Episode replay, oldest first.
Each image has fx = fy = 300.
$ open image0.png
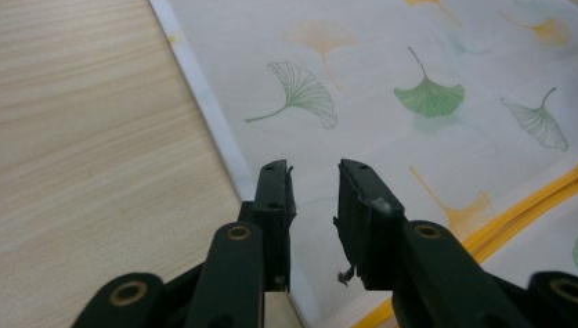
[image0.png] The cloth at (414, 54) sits 23.4 cm from the camera.
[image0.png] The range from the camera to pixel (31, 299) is 12.4 cm.
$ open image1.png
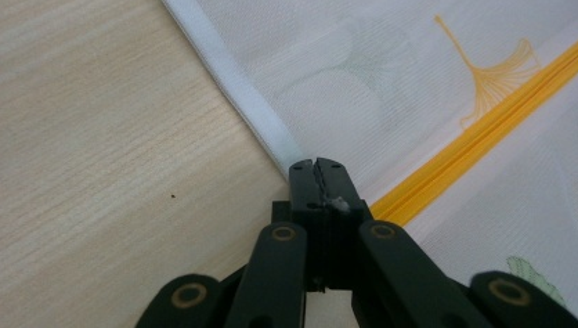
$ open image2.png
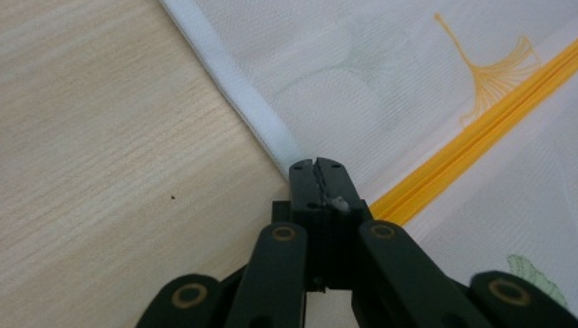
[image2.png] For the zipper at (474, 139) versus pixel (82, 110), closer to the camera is pixel (82, 110).
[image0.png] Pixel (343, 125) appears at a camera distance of 19.5 cm.
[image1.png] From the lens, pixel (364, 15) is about 15.0 cm away.
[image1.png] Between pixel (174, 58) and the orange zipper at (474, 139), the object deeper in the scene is the orange zipper at (474, 139).
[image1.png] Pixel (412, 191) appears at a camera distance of 14.1 cm.
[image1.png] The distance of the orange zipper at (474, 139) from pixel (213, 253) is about 14.3 cm.
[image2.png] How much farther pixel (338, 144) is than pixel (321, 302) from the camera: 2.8 cm.
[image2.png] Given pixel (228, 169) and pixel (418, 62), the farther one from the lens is pixel (418, 62).
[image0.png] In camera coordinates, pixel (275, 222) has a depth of 7.0 cm.
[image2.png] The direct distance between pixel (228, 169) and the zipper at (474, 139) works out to 12.7 cm.
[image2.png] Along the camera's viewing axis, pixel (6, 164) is 11.0 cm out.
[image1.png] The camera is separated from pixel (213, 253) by 11.9 cm.
